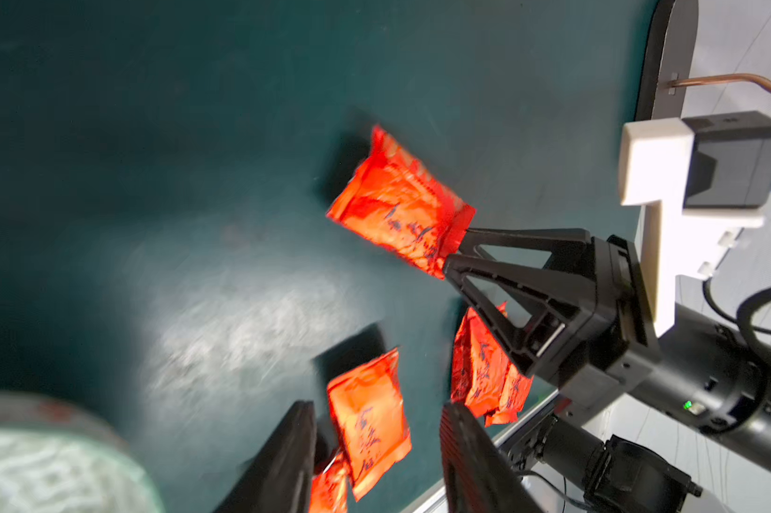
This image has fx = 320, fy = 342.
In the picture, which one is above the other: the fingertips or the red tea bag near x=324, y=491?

the fingertips

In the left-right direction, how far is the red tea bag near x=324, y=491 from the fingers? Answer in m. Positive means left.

+0.034

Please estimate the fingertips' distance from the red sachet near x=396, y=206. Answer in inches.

4.2

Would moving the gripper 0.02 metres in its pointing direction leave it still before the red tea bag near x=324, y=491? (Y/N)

Y

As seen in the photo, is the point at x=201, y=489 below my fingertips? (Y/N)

Y

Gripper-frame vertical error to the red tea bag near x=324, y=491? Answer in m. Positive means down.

+0.126

